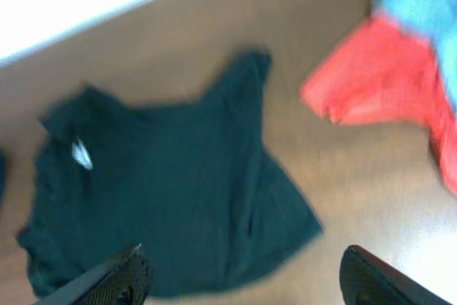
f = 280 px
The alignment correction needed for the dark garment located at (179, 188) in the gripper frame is 11 cm to the left and 18 cm down.
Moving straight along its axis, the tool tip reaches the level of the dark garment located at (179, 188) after 34 cm.
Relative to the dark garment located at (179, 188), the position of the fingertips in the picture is lower.
